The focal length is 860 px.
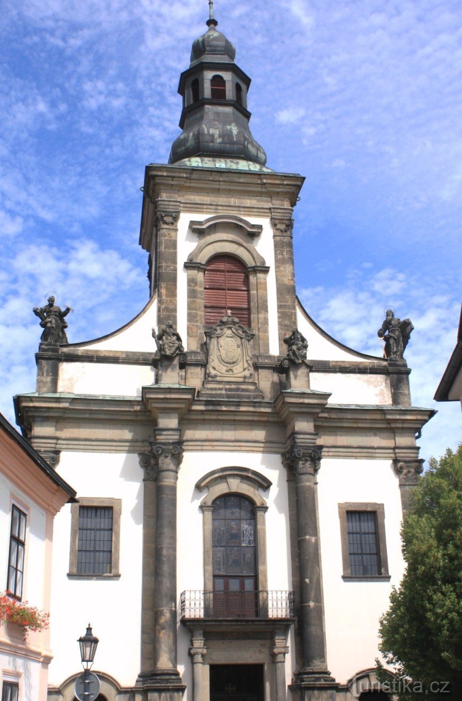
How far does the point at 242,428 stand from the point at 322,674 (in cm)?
733

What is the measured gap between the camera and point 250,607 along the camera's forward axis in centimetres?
2425

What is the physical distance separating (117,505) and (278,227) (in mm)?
10965

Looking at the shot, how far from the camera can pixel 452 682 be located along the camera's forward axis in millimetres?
19208

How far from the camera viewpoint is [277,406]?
25957mm

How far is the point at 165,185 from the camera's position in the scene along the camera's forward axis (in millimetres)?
28986

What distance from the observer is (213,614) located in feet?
78.5

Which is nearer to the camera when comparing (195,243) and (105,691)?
(105,691)

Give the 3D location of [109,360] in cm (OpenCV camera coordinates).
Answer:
(-373, 30, 2652)

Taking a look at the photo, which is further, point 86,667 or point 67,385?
point 67,385

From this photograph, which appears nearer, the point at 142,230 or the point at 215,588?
the point at 215,588

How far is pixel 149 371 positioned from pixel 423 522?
32.2ft

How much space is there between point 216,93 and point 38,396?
1489 centimetres

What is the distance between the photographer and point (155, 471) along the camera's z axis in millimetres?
24986

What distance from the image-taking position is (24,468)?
15.5 metres

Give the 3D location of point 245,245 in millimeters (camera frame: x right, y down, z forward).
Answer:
(469, -3518, 29031)

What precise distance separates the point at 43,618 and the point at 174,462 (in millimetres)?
9555

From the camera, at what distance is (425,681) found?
769 inches

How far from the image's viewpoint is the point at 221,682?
2387 cm

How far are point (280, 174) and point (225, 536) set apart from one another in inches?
490

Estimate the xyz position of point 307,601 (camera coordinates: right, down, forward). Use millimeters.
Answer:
(2089, 6874, 23599)

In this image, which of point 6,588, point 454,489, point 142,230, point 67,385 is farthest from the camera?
point 142,230

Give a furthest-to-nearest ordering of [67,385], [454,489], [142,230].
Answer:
[142,230]
[67,385]
[454,489]
